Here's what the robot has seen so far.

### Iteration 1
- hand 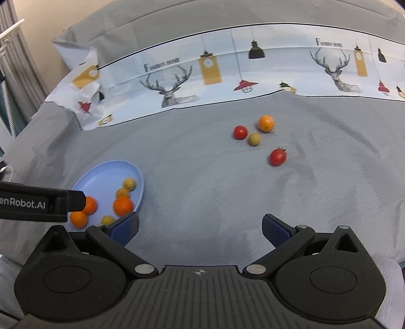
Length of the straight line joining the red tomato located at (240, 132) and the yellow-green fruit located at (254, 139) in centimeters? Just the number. 3.7

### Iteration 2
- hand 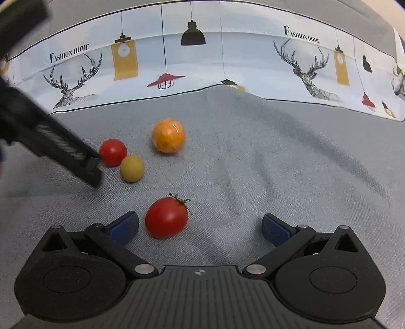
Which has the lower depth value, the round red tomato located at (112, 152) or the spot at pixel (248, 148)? round red tomato located at (112, 152)
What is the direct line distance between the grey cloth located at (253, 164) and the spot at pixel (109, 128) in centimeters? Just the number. 19.9
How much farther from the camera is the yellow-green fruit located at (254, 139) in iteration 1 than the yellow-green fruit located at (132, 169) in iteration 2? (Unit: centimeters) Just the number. 20.8

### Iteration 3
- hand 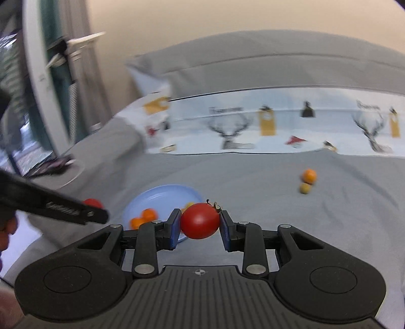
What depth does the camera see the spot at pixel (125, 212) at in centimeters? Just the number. 42.8

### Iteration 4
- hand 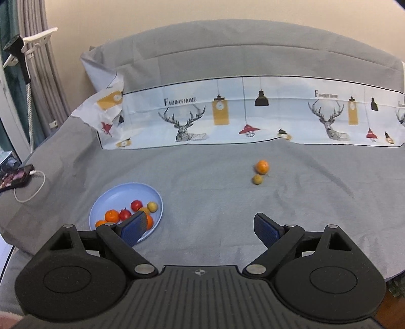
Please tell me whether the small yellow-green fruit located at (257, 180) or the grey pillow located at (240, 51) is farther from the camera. grey pillow

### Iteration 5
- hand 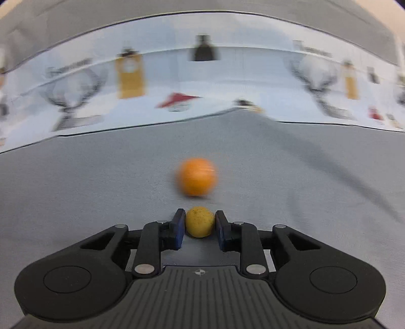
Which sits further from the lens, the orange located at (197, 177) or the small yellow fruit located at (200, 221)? orange
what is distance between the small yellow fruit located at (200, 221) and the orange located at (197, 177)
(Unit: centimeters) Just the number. 5.5
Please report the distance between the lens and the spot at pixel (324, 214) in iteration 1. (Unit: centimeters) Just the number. 24.5
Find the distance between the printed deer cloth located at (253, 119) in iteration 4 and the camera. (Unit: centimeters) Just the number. 71.1
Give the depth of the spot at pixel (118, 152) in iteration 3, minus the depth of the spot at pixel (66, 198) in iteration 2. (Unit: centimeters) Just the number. 39.9
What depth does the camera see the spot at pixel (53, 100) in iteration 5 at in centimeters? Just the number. 34.5
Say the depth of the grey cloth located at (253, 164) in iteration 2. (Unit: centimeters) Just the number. 19.1
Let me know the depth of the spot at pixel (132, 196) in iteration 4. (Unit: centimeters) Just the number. 47.9
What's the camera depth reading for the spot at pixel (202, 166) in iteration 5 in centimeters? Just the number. 17.7
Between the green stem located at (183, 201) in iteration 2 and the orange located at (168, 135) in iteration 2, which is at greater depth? orange
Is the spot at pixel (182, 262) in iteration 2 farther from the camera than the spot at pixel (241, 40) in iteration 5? nope
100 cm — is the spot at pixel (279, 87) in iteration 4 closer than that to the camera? yep
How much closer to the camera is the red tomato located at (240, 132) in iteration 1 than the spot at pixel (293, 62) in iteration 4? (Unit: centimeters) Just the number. 18.8
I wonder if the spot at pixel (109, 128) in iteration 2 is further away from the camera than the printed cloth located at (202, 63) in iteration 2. nope
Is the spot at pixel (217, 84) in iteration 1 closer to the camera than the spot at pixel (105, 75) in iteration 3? yep
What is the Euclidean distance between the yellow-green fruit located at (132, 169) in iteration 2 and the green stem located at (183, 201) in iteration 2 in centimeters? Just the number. 6.3
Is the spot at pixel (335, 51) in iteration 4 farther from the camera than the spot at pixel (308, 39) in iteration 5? yep
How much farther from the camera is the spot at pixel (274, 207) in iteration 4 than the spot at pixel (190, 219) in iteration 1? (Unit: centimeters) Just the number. 12.8
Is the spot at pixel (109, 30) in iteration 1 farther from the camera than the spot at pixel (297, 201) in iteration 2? yep
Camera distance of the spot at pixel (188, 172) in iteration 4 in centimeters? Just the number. 55.2
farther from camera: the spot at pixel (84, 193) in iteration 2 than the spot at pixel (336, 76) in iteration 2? nope
